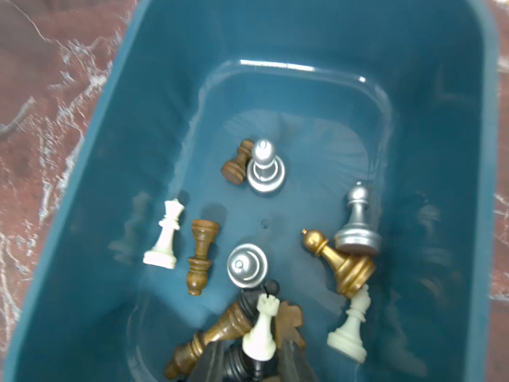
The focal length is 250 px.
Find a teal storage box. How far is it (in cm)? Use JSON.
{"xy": [362, 80], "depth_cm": 16.5}
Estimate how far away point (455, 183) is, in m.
0.10
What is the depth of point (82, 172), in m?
0.11
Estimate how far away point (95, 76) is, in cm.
20.4
